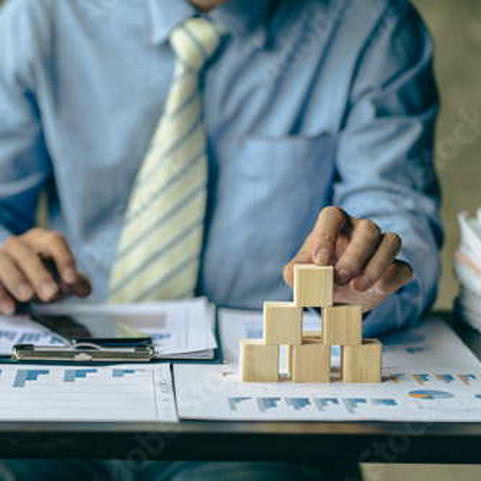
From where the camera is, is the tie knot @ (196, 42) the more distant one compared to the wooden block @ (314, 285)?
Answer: yes
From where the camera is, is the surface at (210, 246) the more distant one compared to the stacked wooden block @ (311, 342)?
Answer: yes
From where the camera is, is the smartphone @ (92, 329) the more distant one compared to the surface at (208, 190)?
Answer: no
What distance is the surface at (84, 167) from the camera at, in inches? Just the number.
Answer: 52.1
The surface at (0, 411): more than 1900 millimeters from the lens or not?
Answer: no
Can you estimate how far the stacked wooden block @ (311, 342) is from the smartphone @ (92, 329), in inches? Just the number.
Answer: 8.1
